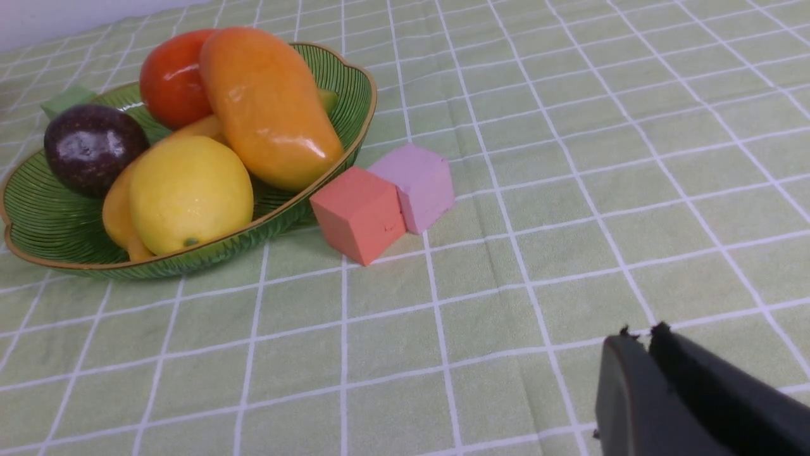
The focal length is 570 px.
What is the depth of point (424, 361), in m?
0.266
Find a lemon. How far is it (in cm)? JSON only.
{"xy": [190, 185], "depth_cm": 30.6}
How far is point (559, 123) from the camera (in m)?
0.384
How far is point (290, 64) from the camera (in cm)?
35.4
